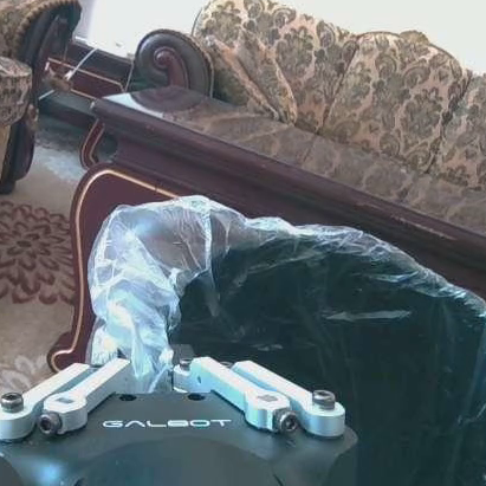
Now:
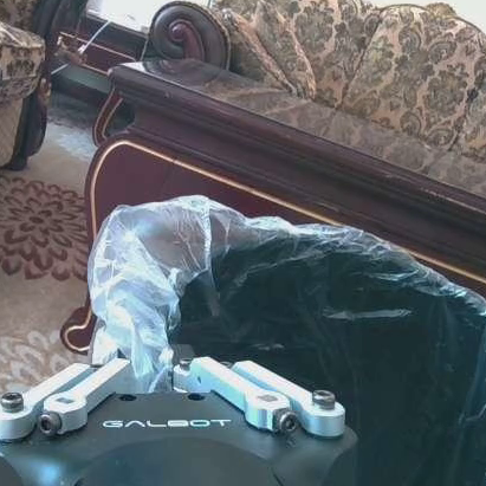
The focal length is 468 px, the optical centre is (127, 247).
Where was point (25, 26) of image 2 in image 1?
[13, 55]
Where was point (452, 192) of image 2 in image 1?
[422, 218]
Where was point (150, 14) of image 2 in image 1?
[135, 42]
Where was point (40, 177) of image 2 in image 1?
[28, 201]
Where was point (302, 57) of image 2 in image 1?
[282, 82]
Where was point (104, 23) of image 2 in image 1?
[91, 50]
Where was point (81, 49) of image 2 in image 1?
[68, 74]
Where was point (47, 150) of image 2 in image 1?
[35, 174]
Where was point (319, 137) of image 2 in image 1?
[297, 167]
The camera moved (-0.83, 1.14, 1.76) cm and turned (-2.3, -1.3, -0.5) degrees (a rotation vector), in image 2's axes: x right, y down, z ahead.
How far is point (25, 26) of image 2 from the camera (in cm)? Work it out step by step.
In image 1: (13, 55)
Lens distortion: small
With the camera's turn undone = (13, 55) rotated by (2.3, 1.3, 0.5) degrees = (24, 33)
Disparity in y = 33 − 26 = 7 px, too small to triangulate
Depth by eye ≈ 122.1 cm
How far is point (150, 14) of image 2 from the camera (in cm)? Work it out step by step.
In image 1: (135, 42)
Lens distortion: small
With the camera's turn undone = (135, 42) rotated by (2.3, 1.3, 0.5) degrees = (148, 19)
Disparity in y = 19 − 14 = 5 px, too small to triangulate
Depth by eye ≈ 246.3 cm
